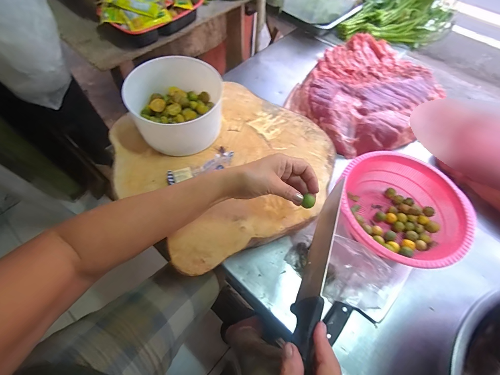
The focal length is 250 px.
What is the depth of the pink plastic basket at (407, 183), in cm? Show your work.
Edges: (340, 211), (475, 212)
True size ≈ 27.0 cm
Apparent size = sqrt((475 - 340)^2 + (212 - 211)^2) = 135 px
Depth = focal length * true size / apparent size = 250 * 27.0 / 135 = 50.0 cm
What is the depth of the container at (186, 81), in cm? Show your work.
Edges: (121, 93), (222, 93)
True size ≈ 19.3 cm
Apparent size = 222 - 121 = 101 px
Depth = focal length * true size / apparent size = 250 * 19.3 / 101 = 47.8 cm
